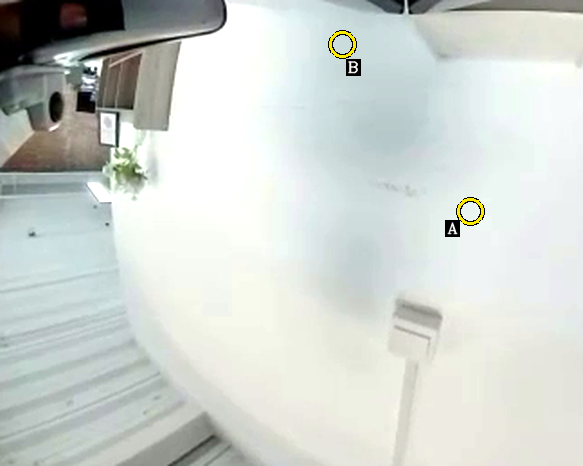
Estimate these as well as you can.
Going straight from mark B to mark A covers 41.1 centimeters.
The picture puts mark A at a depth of 37.1 centimeters.
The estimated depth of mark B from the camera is 45.4 centimeters.
